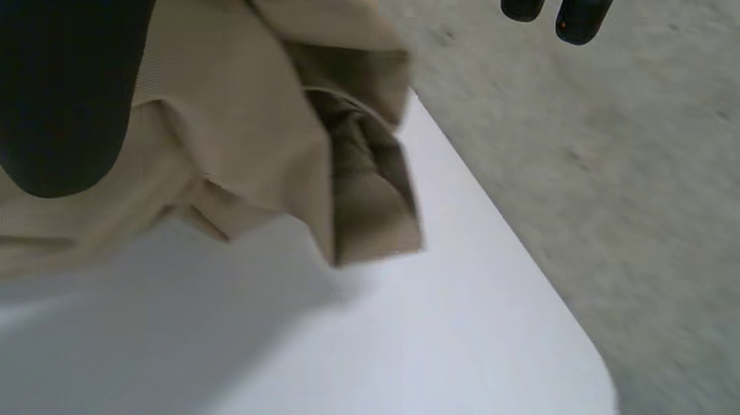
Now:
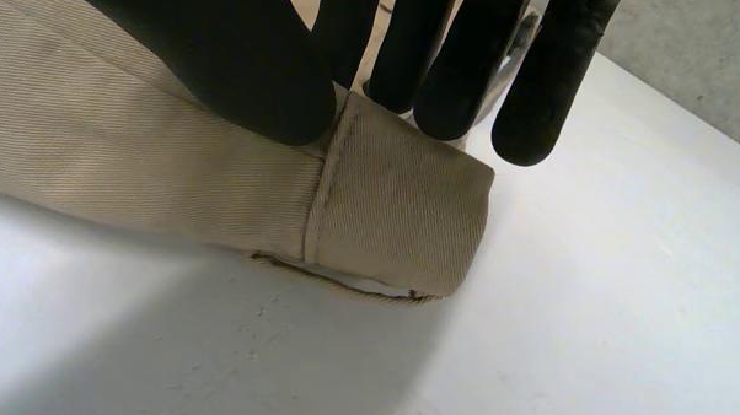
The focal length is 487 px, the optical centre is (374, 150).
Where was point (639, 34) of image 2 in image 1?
[469, 113]
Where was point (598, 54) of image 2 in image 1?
[429, 118]
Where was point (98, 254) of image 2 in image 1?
out of view
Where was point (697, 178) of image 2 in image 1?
[426, 256]
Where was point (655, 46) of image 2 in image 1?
[478, 128]
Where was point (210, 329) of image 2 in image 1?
out of view
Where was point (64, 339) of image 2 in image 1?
out of view
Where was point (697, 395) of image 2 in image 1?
out of view
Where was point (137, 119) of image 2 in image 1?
out of view
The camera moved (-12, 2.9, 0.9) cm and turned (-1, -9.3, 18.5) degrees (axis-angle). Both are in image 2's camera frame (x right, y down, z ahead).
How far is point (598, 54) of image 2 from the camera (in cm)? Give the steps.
Match in image 1: (429, 118)
Lens distortion: small
With the camera's turn undone = (429, 118) rotated by (1, 9.3, -18.5) degrees = (495, 79)
Shift in x = 495 - 598 = -103 px
Pixels from centre = 495 - 374 = 121 px
Depth = (focal length * move right - pixels from centre * move ahead) / shift = (487 * (-12) - 121 * 0.9) / (-103) = (-5844 - 108.9) / (-103) = -5952.9 / (-103) = 57.8 cm
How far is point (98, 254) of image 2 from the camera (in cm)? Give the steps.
Match in image 1: out of view, so can't triangulate
Depth: about 12.6 cm
